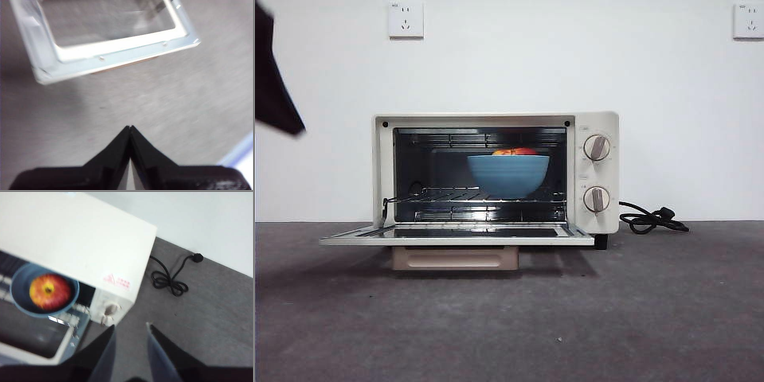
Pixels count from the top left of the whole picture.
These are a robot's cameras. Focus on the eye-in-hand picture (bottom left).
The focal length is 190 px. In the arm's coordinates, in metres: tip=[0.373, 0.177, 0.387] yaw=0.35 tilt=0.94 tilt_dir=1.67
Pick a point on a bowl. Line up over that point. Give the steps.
Bowl: pixel (20, 302)
Where the gripper would land: (78, 380)
Gap right in the image ~ -0.134 m
Gap up in the image ~ 0.114 m
Image right, in the arm's axes = (cos(yaw), sin(yaw)) = (cos(0.35), sin(0.35)) = (0.939, 0.343)
Image up, in the arm's axes = (-sin(yaw), cos(yaw)) = (-0.343, 0.939)
Move = gap right * image right + gap up * image up = -0.134 * (0.939, 0.343) + 0.114 * (-0.343, 0.939) = (-0.165, 0.061) m
Goal = tip + move = (0.373, 0.177) + (-0.165, 0.061) = (0.208, 0.238) m
Length of the move = sqrt((-0.165)**2 + 0.061**2) = 0.176 m
Lined up already (within 0.02 m)? 0.176 >= 0.02, so no
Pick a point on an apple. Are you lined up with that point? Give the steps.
Apple: pixel (49, 292)
Where the gripper would land: (78, 380)
Gap right in the image ~ -0.089 m
Gap up in the image ~ 0.133 m
Image right, in the arm's axes = (cos(yaw), sin(yaw)) = (cos(0.35), sin(0.35)) = (0.939, 0.343)
Image up, in the arm's axes = (-sin(yaw), cos(yaw)) = (-0.343, 0.939)
Move = gap right * image right + gap up * image up = -0.089 * (0.939, 0.343) + 0.133 * (-0.343, 0.939) = (-0.129, 0.094) m
Goal = tip + move = (0.373, 0.177) + (-0.129, 0.094) = (0.244, 0.271) m
Length of the move = sqrt((-0.129)**2 + 0.094**2) = 0.160 m
Lined up (within 0.02 m)? 0.160 >= 0.02, so no
